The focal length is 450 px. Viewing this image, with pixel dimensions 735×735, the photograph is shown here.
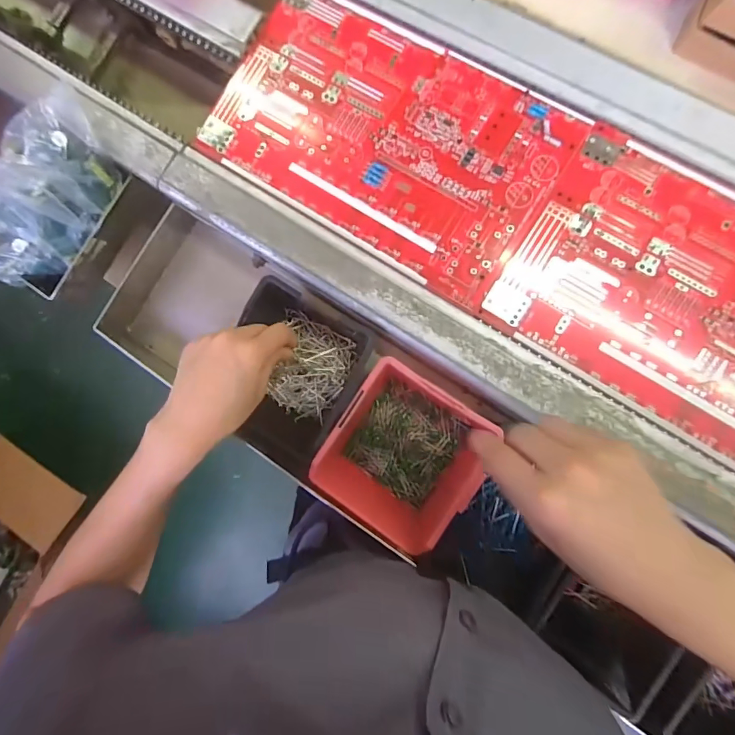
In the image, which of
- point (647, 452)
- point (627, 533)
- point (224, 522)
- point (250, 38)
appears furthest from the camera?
point (224, 522)

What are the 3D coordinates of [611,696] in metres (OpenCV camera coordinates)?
(0.192, 0.259, 0.399)

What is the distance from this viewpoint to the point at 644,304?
38.6cm

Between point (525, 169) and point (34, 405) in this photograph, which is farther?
point (34, 405)

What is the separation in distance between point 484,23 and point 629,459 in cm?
38.0

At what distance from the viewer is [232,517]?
1.188 metres

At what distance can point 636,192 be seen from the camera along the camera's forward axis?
0.383 metres

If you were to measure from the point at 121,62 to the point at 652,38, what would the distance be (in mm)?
585

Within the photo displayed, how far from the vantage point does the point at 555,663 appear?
30.2 cm

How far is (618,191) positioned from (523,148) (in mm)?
87

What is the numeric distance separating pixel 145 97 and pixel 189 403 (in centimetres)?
46.0

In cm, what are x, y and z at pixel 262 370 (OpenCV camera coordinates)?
(-8.2, 0.1, 35.1)

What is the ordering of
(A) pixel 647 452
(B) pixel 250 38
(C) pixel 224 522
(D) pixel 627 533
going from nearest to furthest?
1. (D) pixel 627 533
2. (A) pixel 647 452
3. (B) pixel 250 38
4. (C) pixel 224 522

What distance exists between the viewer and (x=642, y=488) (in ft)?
0.846

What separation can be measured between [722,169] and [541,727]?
418mm

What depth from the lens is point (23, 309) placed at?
1234 mm

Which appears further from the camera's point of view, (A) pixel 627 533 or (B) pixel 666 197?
(B) pixel 666 197

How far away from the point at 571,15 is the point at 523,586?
0.488m

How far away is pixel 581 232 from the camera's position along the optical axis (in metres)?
0.388

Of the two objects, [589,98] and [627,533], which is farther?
[589,98]

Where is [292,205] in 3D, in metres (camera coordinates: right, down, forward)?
(-0.071, -0.153, 0.407)

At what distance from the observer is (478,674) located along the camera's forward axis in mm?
268

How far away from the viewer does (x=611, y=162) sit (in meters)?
0.384
